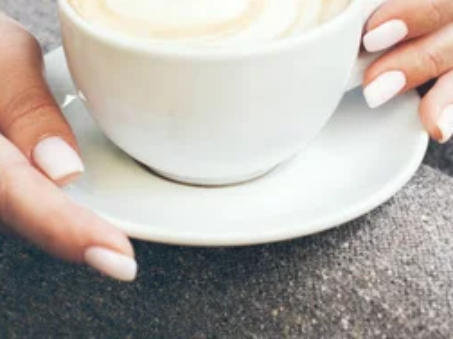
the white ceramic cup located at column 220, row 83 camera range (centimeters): 63
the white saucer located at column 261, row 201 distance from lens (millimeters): 661
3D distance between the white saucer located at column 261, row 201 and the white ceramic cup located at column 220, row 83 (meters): 0.06
